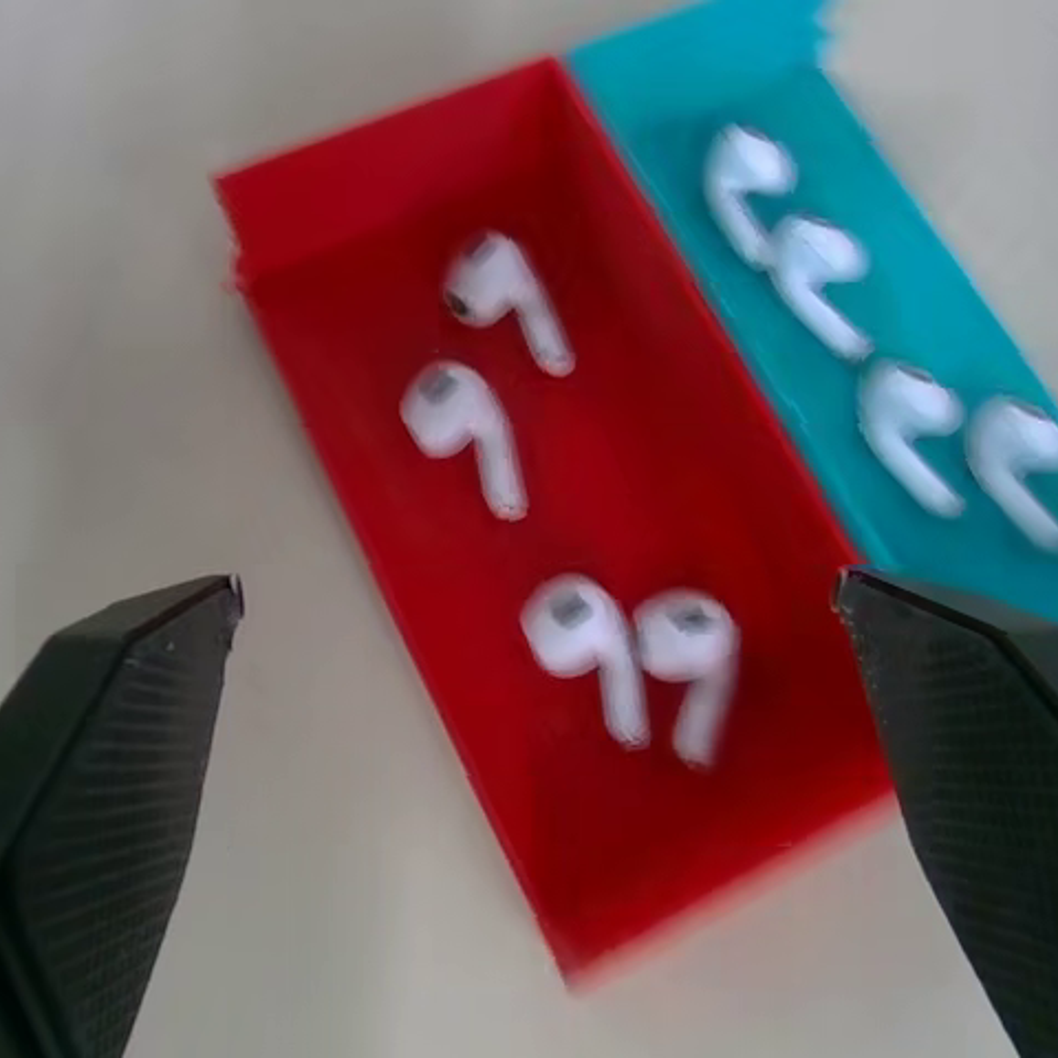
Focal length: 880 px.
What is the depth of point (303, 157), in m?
0.172
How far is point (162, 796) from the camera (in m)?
0.079
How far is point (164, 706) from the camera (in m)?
0.080
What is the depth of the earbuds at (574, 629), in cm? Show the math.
True size ≈ 3.1 cm
Opposite edges: (536, 591), (645, 700)
Size in the image = √((645 − 536)² + (700 − 591)²) = 154 px
Distance from the camera = focal length × true size / size in the image = 880 × 3.1 / 154 = 17.7 cm
